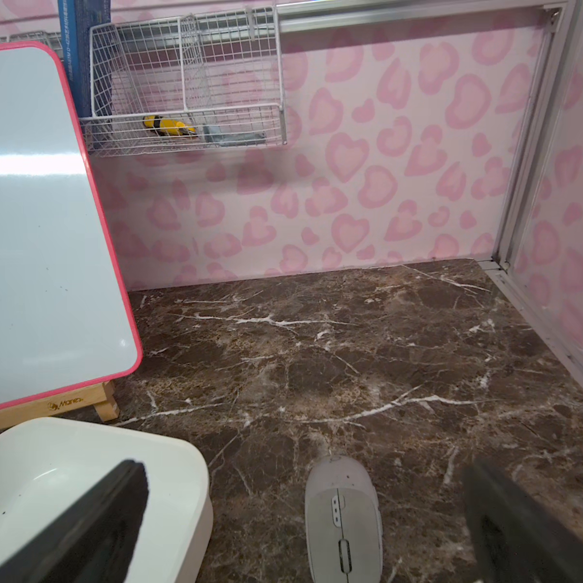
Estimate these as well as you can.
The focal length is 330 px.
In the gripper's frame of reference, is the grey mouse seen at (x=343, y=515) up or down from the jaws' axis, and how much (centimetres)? 18.1 centimetres down
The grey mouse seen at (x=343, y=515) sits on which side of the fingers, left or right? right
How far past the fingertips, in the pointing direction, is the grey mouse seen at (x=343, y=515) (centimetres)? roughly 9.9 centimetres
